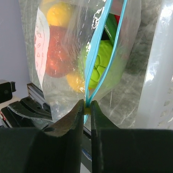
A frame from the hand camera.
**How far away from the viewer does the spot at pixel (16, 76) sit? [mm]**
670 mm

**I'd like to know which is nearer the camera: the spot at pixel (153, 73) or the spot at pixel (66, 107).**
the spot at pixel (153, 73)

**What's the as-the-crow-flies distance from the spot at pixel (51, 61) to the spot at pixel (90, 155)? [mm]**
306 mm

**Depth to the spot at pixel (149, 69), please. [mm]**
97 mm

**Calculate the distance from the spot at pixel (153, 73) to the spot at pixel (16, 76). [mm]**
686 mm

**What's the z-distance of the spot at pixel (3, 32) from the camera? [mm]**
582 mm

